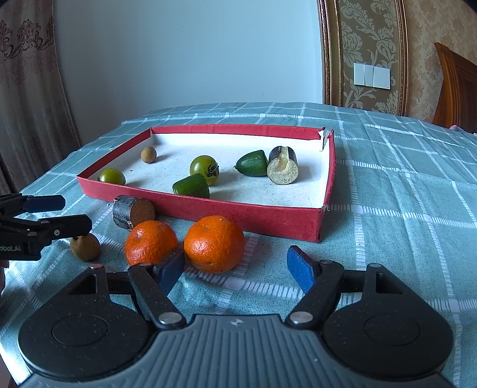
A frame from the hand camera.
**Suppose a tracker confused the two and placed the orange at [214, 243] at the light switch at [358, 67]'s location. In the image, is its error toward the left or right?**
right

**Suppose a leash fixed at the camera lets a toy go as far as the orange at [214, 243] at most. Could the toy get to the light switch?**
no

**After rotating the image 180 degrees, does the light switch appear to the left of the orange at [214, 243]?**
yes

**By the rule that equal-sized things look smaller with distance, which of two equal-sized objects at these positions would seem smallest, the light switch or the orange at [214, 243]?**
the light switch

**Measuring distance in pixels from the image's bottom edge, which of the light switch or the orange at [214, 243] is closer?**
the orange

